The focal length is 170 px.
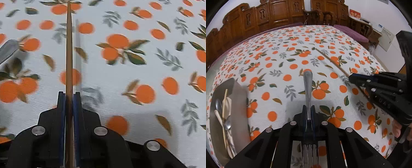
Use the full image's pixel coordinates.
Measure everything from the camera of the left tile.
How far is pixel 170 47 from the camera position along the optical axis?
8.04 inches

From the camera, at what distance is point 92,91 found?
0.545ft

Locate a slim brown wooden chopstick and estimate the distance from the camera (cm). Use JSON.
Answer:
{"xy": [69, 49], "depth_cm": 15.6}

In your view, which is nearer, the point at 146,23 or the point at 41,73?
the point at 41,73

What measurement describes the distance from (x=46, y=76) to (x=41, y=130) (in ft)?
0.32

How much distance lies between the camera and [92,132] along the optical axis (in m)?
0.09

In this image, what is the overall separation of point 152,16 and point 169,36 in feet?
0.14

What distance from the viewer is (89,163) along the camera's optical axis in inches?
2.94

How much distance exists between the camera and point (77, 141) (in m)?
0.08

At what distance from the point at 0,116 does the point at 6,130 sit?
0.02m

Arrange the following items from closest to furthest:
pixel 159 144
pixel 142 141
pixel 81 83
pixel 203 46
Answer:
1. pixel 159 144
2. pixel 142 141
3. pixel 81 83
4. pixel 203 46

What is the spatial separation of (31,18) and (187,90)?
0.22 metres

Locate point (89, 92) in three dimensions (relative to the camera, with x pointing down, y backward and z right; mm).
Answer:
(9, -165, -12)

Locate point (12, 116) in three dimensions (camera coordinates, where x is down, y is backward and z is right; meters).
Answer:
(0.034, -0.143, -0.084)

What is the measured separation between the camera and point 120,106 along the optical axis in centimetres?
16.1

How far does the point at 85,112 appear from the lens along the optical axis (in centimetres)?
10.2

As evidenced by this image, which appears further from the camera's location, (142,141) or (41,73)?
(41,73)

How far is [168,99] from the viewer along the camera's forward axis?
169 mm
